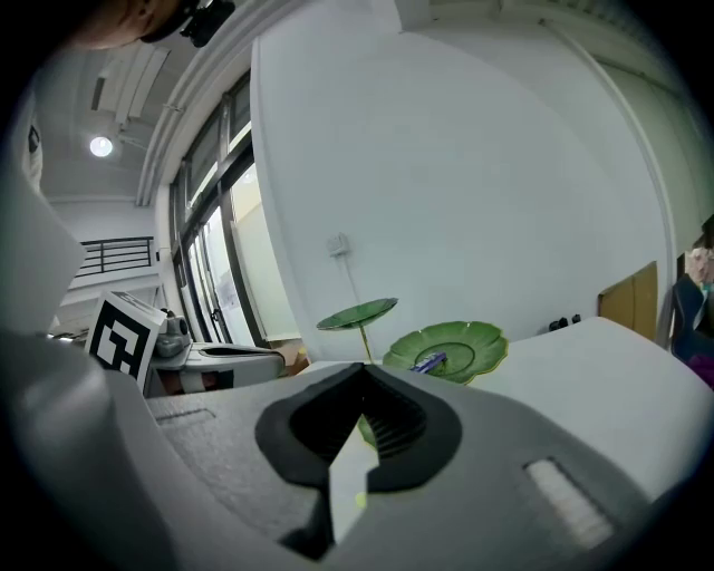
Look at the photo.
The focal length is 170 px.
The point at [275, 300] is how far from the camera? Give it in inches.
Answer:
About 52.7 in
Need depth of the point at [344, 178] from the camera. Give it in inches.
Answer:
About 25.8 in
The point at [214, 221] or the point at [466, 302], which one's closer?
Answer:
The point at [466, 302]
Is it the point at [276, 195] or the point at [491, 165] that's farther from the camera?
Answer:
The point at [276, 195]
